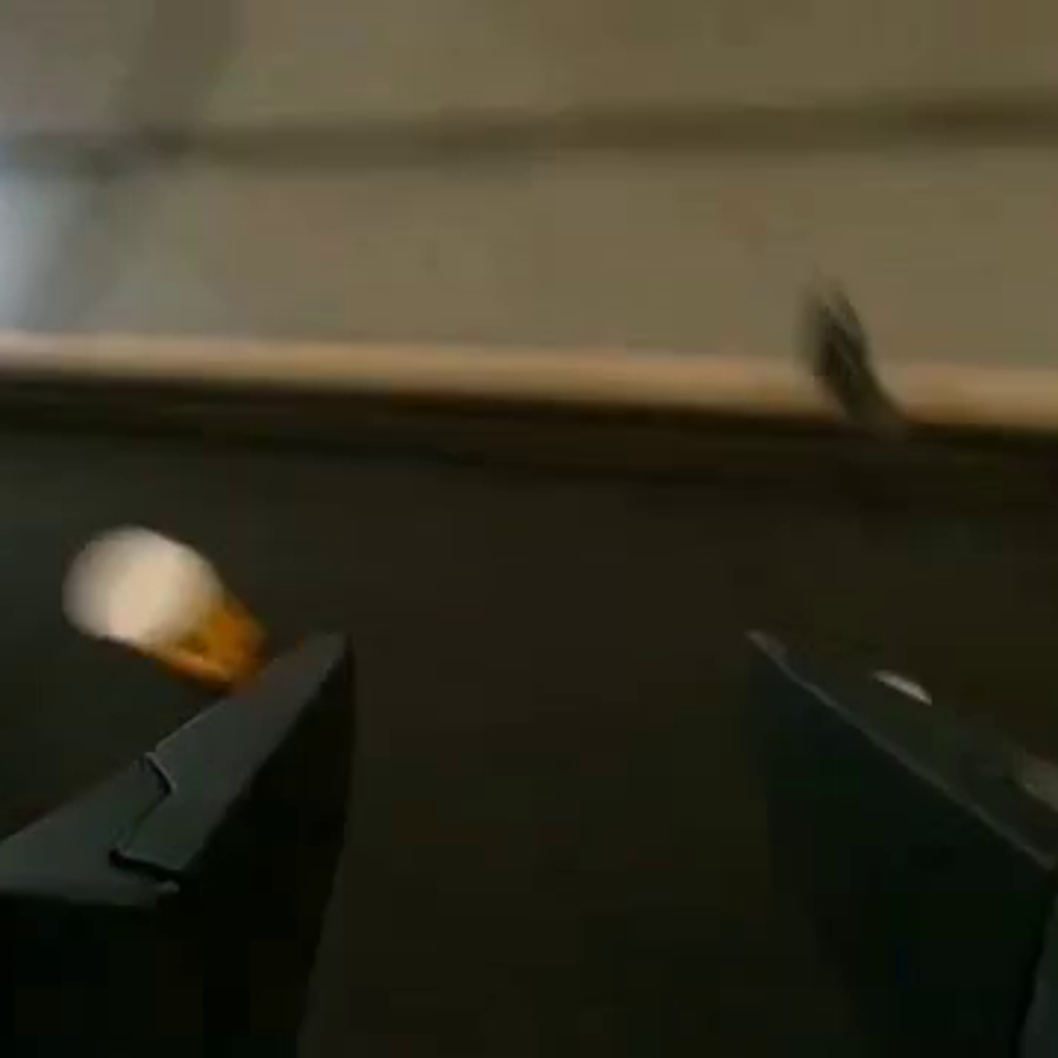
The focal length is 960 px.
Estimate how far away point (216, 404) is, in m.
0.48
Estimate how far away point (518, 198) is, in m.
1.65
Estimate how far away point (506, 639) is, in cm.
40.1
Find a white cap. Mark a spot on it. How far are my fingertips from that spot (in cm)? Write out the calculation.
Where the fingertips would meet: pixel (574, 692), depth ≈ 10.9 cm
White cap: pixel (142, 583), depth ≈ 36.9 cm
Ahead = object depth − fingertip depth = 36.9 − 10.9 = 26.0 cm
Right of the fingertips ≈ -14.1 cm
Down from the fingertips ≈ 0.2 cm
Distance = √(ahead² + right² + down²) = √(26.0² + (-14.1)² + 0.2²) = 29.6 cm
